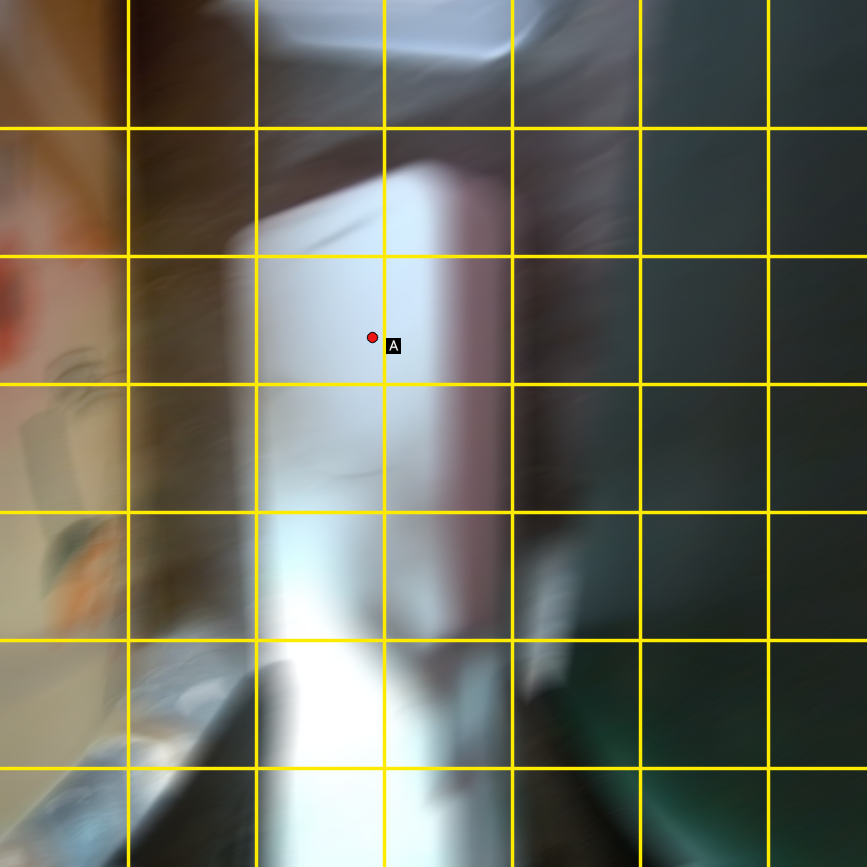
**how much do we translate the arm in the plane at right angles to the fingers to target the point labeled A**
0.003 m left and 0.059 m up

